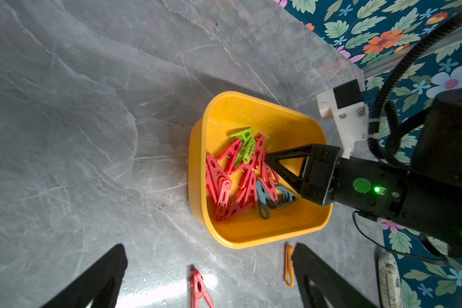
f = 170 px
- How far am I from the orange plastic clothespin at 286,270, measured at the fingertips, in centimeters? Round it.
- 27 centimeters.
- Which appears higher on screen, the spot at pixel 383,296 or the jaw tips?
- The jaw tips.
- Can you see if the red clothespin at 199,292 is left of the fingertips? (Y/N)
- Y.
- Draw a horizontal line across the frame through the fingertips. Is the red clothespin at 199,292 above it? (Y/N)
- N.
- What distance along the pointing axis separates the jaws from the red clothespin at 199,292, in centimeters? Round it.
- 5 centimeters.
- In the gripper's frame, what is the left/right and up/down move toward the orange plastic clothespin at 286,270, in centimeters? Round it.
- 13 centimeters to the right; 21 centimeters down.
